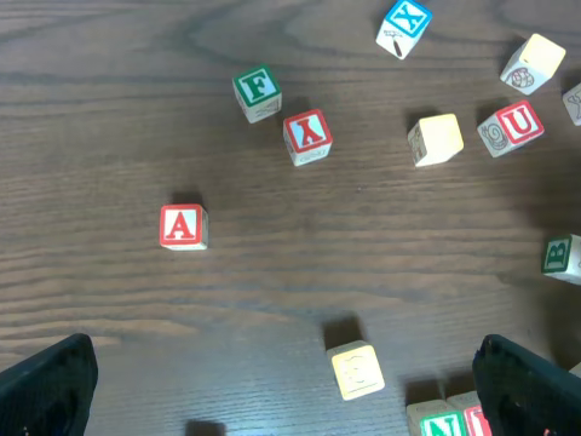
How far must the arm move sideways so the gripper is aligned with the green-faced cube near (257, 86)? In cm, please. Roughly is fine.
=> 2 left
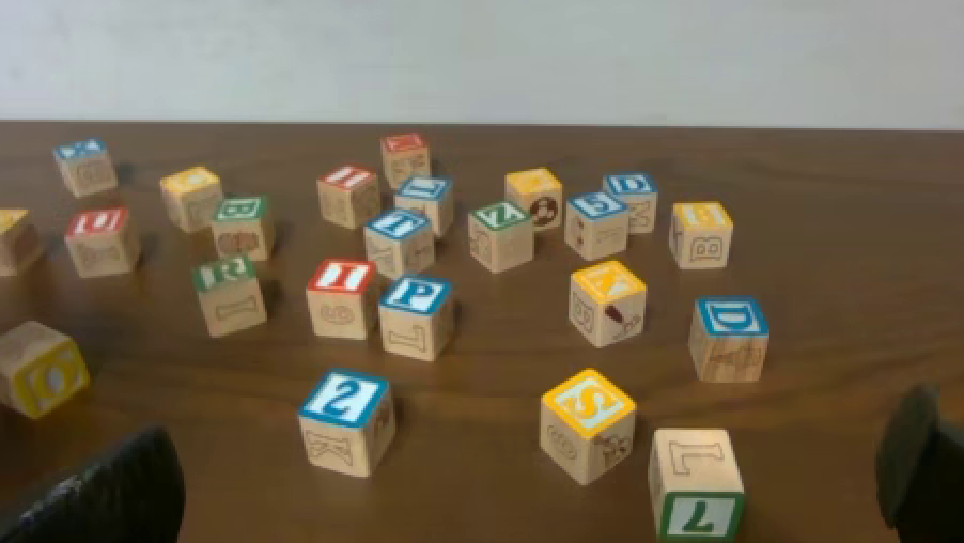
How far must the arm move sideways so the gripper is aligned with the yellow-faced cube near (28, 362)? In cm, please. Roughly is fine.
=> 22 left
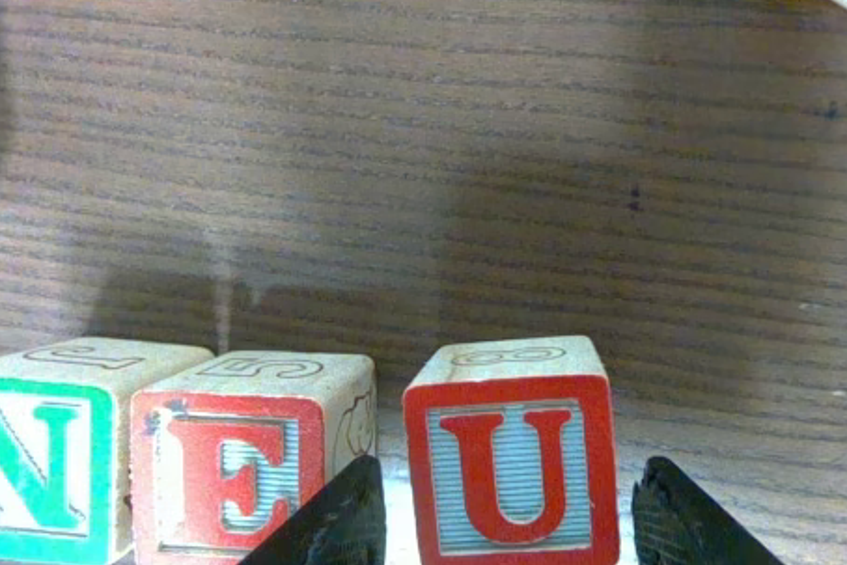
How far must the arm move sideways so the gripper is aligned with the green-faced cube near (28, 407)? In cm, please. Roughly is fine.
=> 7 left
